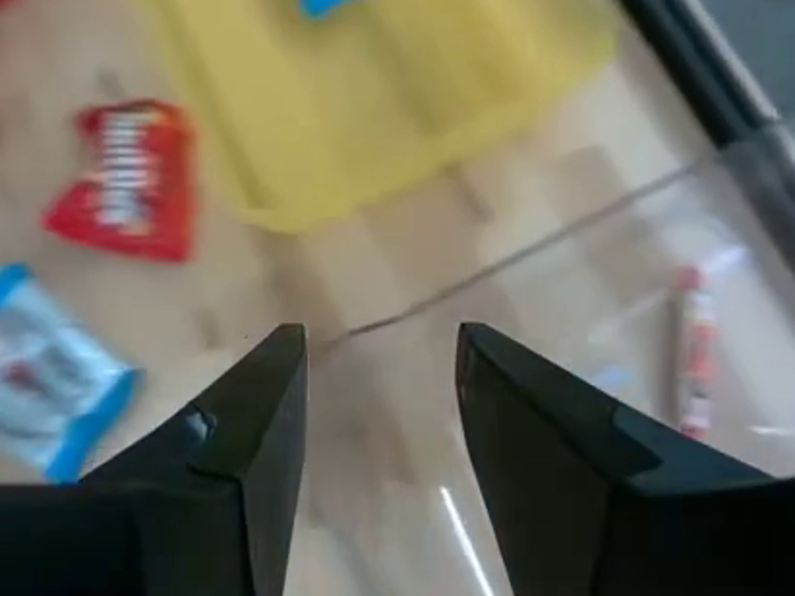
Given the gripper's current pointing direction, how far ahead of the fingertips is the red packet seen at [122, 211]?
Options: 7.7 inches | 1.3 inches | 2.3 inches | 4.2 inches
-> 7.7 inches
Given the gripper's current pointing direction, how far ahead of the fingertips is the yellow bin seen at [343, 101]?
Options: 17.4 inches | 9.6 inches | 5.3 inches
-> 9.6 inches
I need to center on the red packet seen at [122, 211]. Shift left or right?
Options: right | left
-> left
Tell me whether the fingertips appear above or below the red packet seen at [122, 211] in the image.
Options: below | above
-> below
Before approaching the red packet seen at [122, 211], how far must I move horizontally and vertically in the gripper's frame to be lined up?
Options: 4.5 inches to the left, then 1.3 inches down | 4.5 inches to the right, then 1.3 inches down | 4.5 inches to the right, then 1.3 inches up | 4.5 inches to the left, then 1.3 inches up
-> 4.5 inches to the left, then 1.3 inches down
